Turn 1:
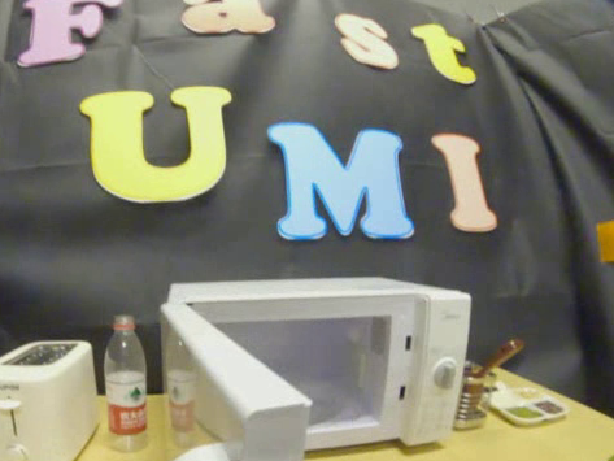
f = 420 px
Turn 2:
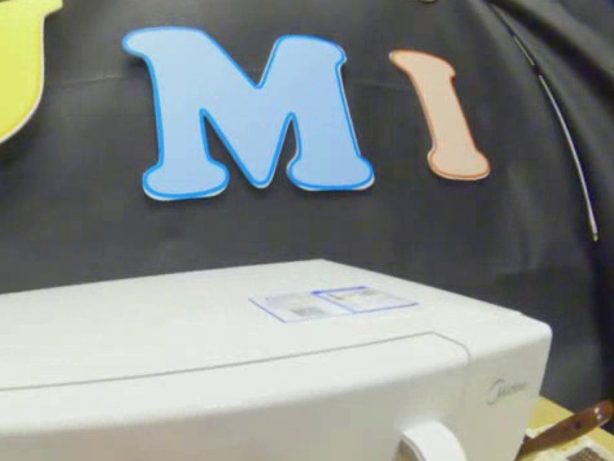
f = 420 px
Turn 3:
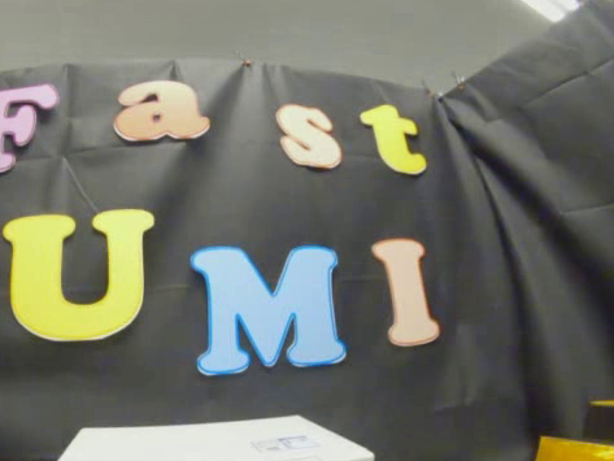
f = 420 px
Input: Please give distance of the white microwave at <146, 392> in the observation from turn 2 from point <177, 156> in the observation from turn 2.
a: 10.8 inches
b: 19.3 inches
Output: b
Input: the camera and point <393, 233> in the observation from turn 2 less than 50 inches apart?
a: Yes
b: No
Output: a
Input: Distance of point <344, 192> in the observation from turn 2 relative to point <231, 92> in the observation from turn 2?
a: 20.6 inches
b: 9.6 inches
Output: b
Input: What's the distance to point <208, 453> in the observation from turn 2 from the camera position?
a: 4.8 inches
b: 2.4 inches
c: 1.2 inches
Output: a
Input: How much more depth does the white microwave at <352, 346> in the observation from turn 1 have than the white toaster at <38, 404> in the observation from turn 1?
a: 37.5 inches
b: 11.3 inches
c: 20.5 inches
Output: b
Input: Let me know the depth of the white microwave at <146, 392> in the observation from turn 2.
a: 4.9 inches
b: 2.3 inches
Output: a
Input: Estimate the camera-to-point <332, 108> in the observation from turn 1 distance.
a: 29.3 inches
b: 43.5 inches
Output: b
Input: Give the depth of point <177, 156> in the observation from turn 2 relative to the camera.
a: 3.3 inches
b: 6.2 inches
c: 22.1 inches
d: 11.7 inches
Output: c
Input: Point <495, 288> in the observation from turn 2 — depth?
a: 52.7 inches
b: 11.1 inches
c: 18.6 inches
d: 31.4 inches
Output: d
